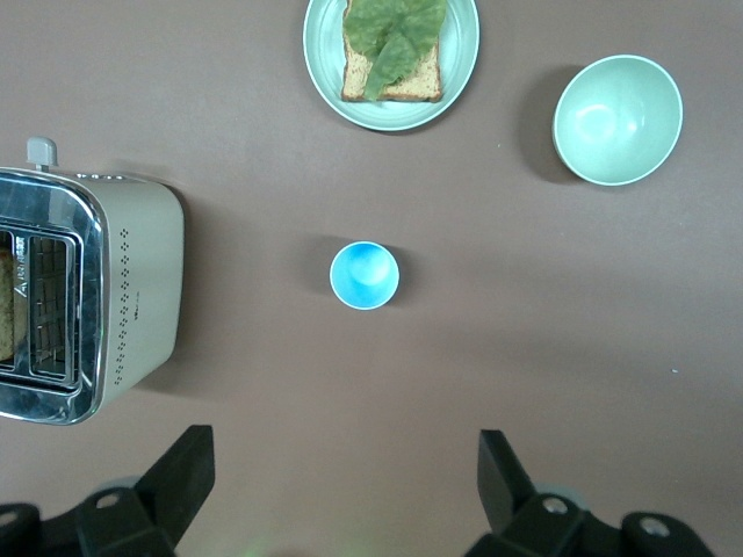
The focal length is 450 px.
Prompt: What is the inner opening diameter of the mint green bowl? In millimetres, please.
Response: 125

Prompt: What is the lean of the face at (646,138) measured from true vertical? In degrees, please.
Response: 39

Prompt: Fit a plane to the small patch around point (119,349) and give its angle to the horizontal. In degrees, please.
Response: 88

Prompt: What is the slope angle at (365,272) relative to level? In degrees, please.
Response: 2

